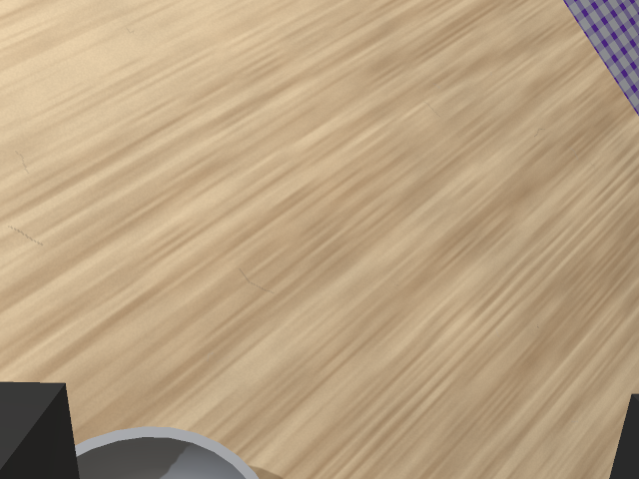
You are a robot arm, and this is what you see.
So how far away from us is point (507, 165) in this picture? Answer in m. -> 0.263 m
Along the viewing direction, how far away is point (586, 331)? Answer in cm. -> 26.3 cm
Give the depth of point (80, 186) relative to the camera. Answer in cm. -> 19.1 cm
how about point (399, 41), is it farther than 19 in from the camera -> no
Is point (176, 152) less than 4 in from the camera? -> no
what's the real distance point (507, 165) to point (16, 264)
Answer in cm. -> 21.7 cm
